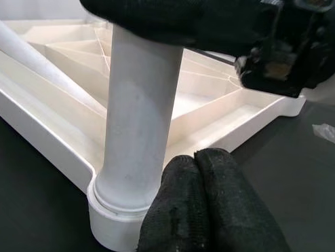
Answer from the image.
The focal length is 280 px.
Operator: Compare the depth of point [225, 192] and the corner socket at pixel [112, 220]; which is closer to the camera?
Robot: Point [225, 192].
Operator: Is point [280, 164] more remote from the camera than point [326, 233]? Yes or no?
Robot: Yes.
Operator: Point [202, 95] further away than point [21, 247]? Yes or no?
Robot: Yes.
